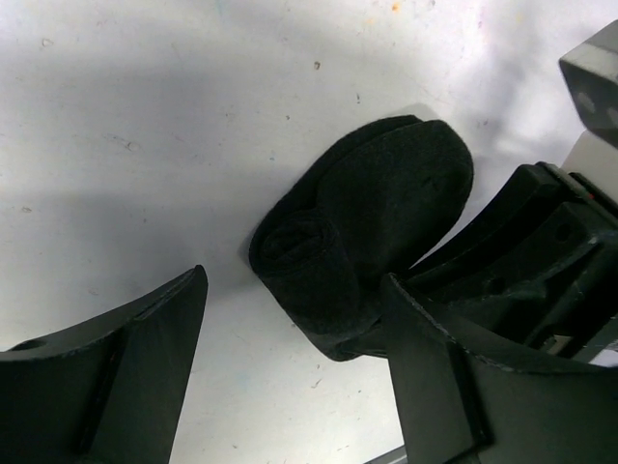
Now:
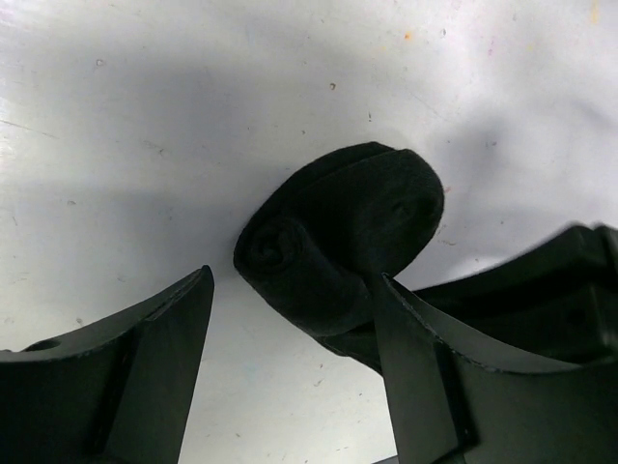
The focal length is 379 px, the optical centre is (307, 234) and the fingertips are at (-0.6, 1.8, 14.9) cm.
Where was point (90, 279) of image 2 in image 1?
[56, 294]
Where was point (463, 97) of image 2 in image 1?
[454, 73]
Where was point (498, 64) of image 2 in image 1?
[488, 36]
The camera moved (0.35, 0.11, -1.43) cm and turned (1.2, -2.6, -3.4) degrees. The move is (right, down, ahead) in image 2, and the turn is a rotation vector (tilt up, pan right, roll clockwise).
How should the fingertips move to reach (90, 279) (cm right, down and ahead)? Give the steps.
Same point in image 1: (56, 294)
Lens distortion: small
Corrected for the turn = (56, 294) rotated by (-1.2, 2.6, 3.4) degrees = (76, 286)
Shift in x = 76 - 90 = -14 px
Pixels from centre = 76 - 307 = -231 px
Depth = (focal length * move right - pixels from centre * move ahead) / shift = (379 * 0.35 - (-231) * (-1.43)) / (-14) = (132.65 - 330.33) / (-14) = -197.68 / (-14) = 14.1 cm
Right of the camera = (x - centre x) * depth / focal length = (90 - 307) * 14.1 / 379 = -8.1 cm
Down from the camera = (y - centre y) * depth / focal length = (279 - 234) * 14.1 / 379 = 1.7 cm
Offset = (right, down, depth) - fingertips = (-8.1, 1.7, 14.1) - (-0.6, 1.8, 14.9) = (-7.5, -0.1, -0.8) cm
Between the fingers? no
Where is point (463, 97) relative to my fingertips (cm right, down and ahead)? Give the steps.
Same point in image 1: (454, 73)
Lens distortion: small
Corrected for the turn = (454, 73) rotated by (-1.2, 2.6, 3.4) degrees = (482, 89)
Shift in x = 482 - 463 = 19 px
Pixels from centre = 482 - 307 = 175 px
Depth = (focal length * move right - pixels from centre * move ahead) / shift = (379 * 0.35 - 175 * (-1.43)) / 19 = (132.65 - (-250.25)) / 19 = 382.9 / 19 = 20.2 cm
Right of the camera = (x - centre x) * depth / focal length = (463 - 307) * 20.2 / 379 = 8.3 cm
Down from the camera = (y - centre y) * depth / focal length = (97 - 234) * 20.2 / 379 = -7.3 cm
Offset = (right, down, depth) - fingertips = (8.3, -7.3, 20.2) - (-0.6, 1.8, 14.9) = (8.9, -9.1, 5.3) cm
Between the fingers? no
